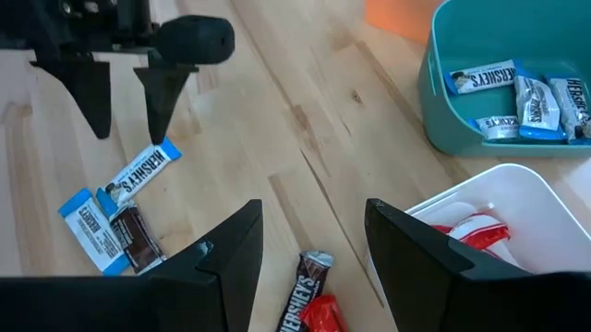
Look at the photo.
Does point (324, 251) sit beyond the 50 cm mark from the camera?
No.
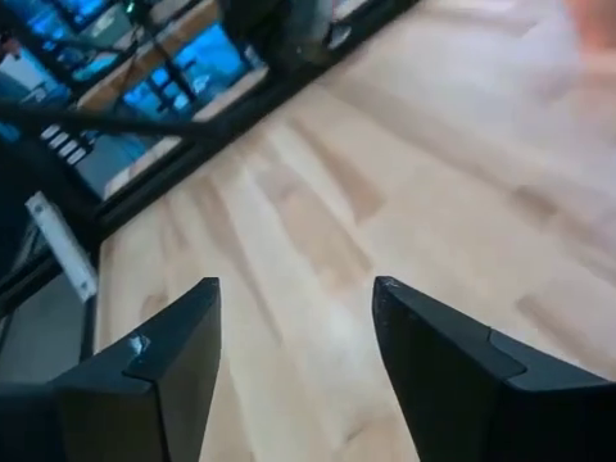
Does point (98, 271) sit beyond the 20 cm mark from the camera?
Yes.
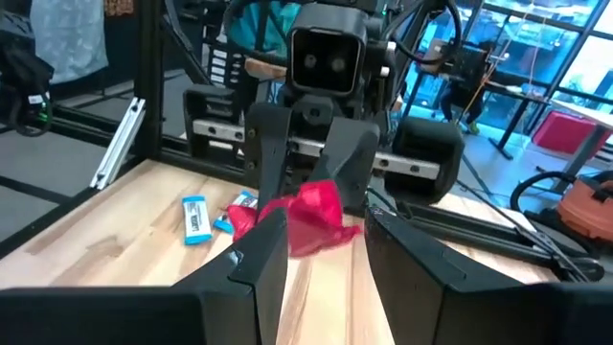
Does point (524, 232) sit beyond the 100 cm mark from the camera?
No.
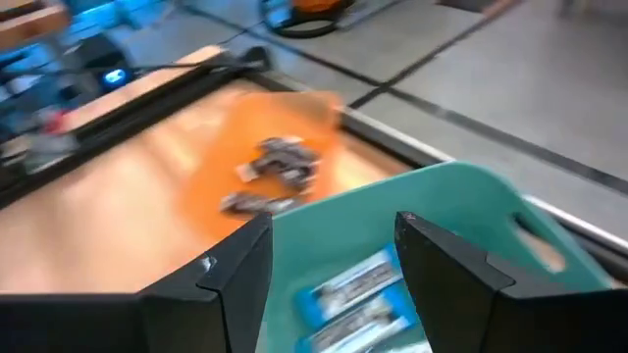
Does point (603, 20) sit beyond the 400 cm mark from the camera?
No.
